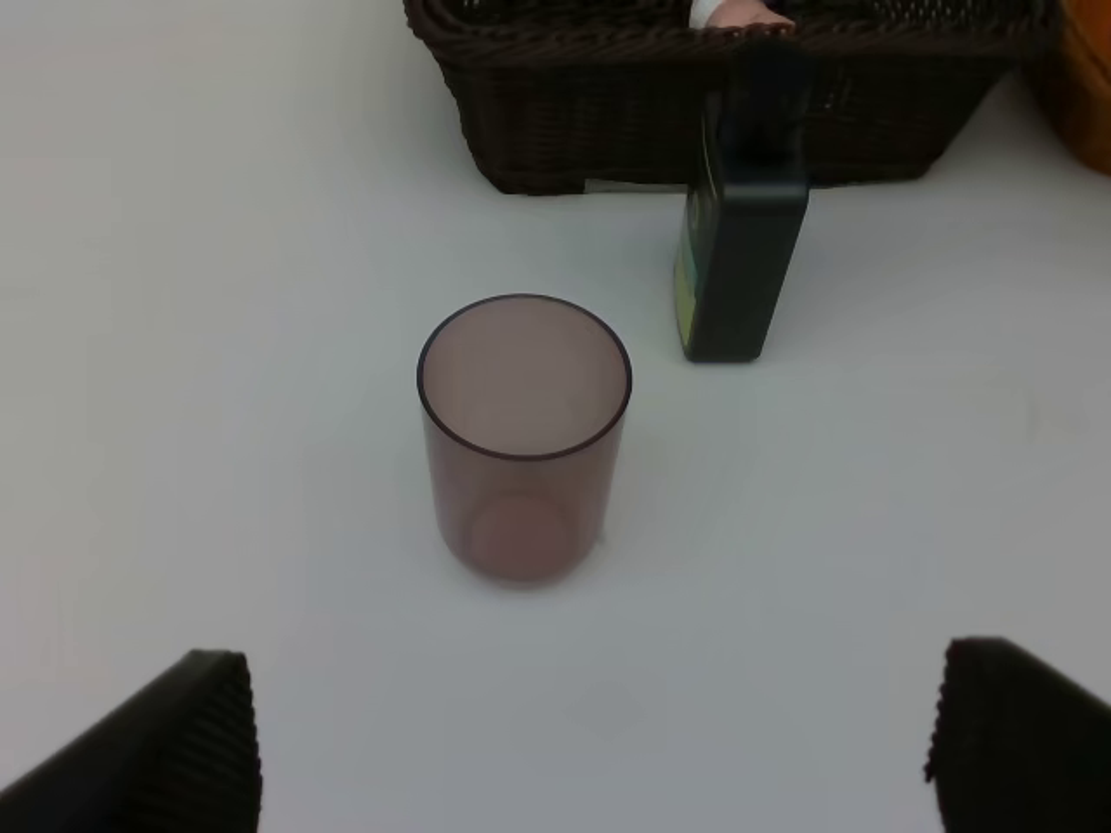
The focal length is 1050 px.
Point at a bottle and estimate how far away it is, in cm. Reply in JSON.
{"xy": [745, 243], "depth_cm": 40.6}
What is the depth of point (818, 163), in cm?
53.4
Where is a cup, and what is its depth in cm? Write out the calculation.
Pixel: (523, 436)
Opposite edges: (482, 572), (542, 296)
Size in the image = sqrt((542 - 482)^2 + (572 - 296)^2) = 282 px
Actual size ≈ 10.8 cm
Distance from the camera = focal length * actual size / size in the image = 1050 * 10.8 / 282 = 40.2 cm
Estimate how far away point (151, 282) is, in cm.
49.4
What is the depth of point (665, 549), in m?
0.417
